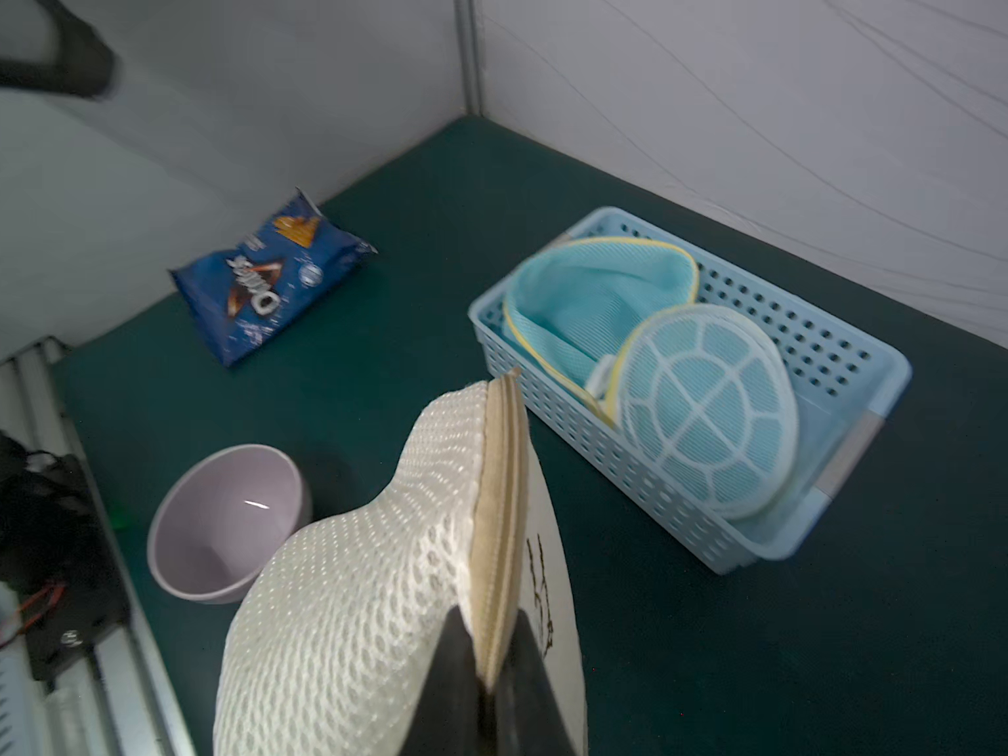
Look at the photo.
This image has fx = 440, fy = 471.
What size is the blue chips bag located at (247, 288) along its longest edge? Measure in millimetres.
202 millimetres

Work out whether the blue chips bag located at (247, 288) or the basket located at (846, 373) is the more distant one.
The blue chips bag

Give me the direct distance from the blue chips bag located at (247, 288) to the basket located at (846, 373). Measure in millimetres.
644 millimetres

